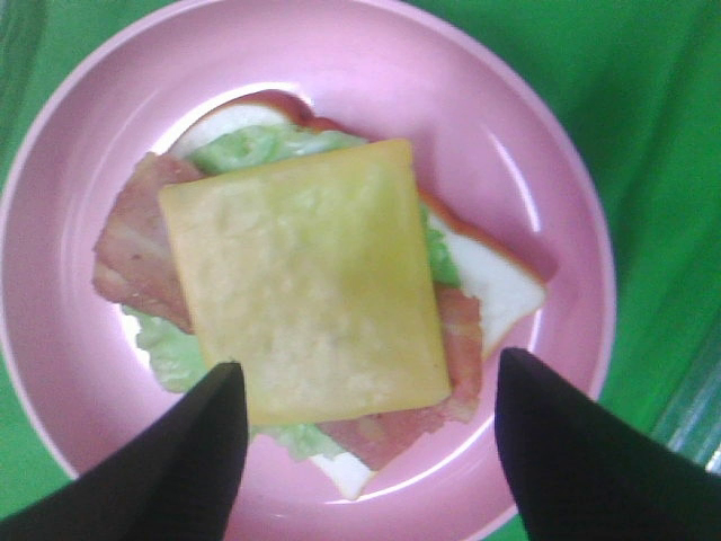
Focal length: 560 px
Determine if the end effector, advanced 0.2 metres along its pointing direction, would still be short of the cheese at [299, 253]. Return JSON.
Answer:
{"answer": false}
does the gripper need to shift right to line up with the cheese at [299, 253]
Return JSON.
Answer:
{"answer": false}
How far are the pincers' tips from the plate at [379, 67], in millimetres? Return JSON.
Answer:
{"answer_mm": 114}
